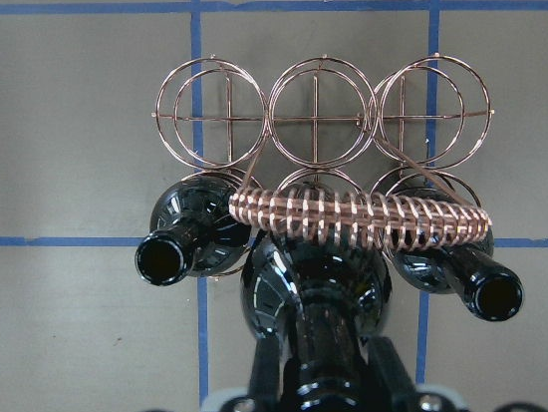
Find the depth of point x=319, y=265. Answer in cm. Estimated at 18.9 cm.
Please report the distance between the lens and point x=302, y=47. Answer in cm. Point x=302, y=47 sits about 45.8 cm away.
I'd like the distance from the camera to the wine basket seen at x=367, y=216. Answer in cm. 16.2 cm, roughly.
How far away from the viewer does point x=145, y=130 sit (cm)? Estimated at 48.1 cm.
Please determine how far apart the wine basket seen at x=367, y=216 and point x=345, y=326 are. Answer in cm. It's about 3.8 cm.
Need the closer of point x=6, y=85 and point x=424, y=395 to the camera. I'd say point x=424, y=395.
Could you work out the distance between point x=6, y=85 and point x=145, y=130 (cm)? My estimate is 15.0 cm.
